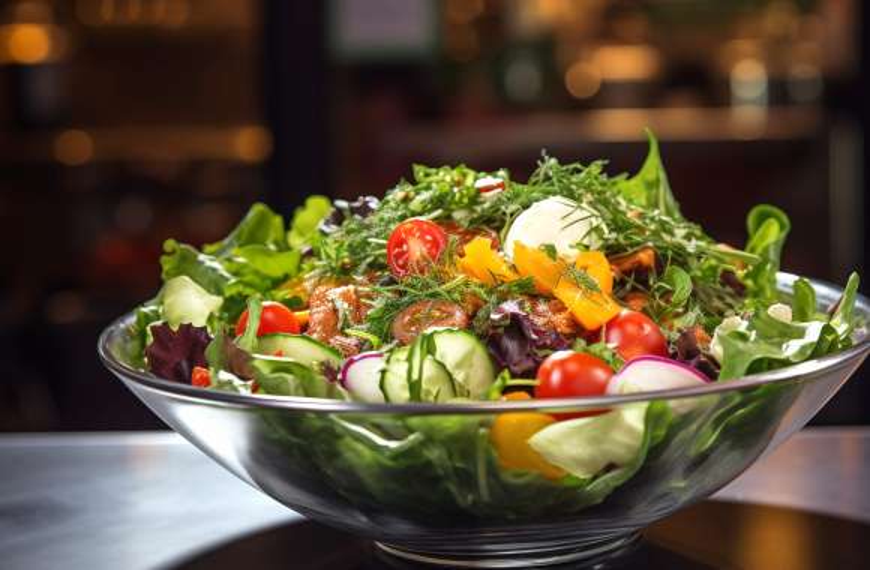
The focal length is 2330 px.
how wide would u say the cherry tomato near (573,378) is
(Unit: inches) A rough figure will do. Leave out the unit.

1

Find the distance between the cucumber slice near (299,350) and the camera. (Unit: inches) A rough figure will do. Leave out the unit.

35

